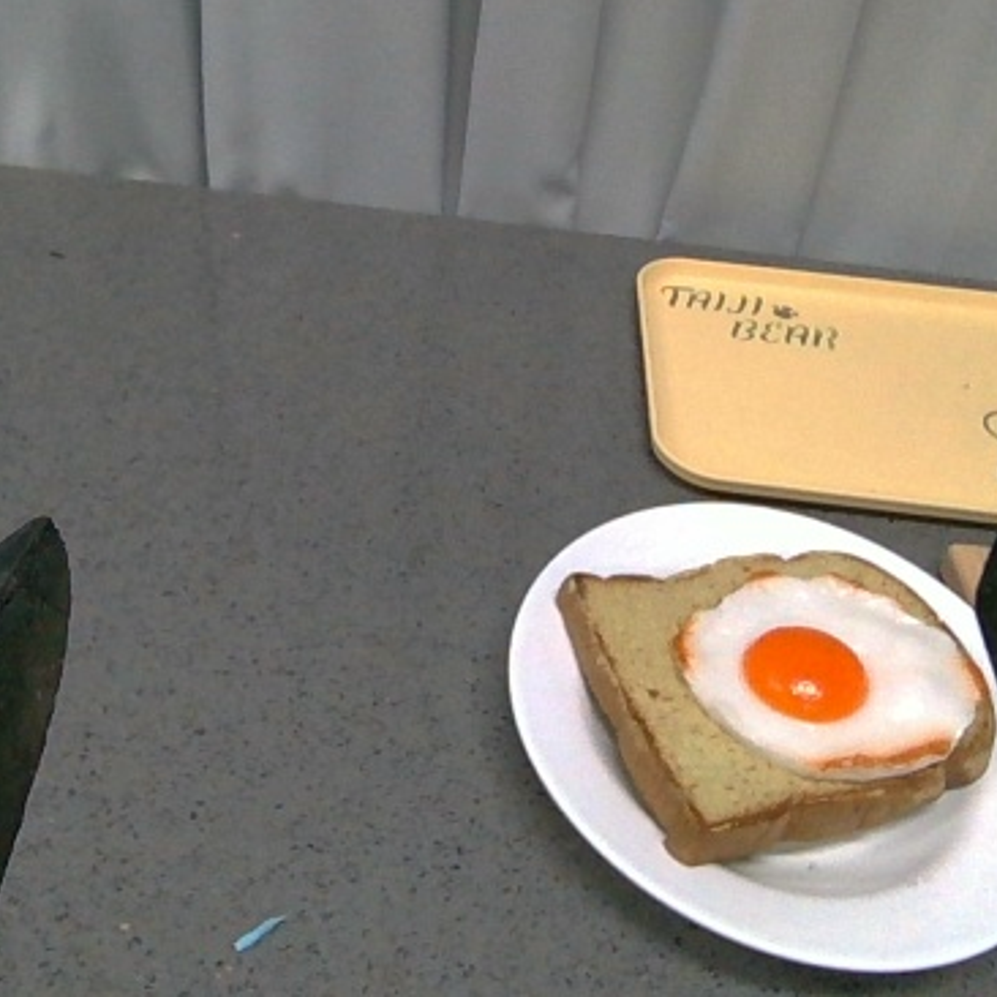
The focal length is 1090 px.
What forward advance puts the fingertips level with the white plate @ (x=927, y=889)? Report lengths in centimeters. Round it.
13

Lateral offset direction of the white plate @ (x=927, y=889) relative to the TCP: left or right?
right

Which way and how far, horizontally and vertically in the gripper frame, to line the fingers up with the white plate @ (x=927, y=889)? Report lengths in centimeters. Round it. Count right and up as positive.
[15, -25]

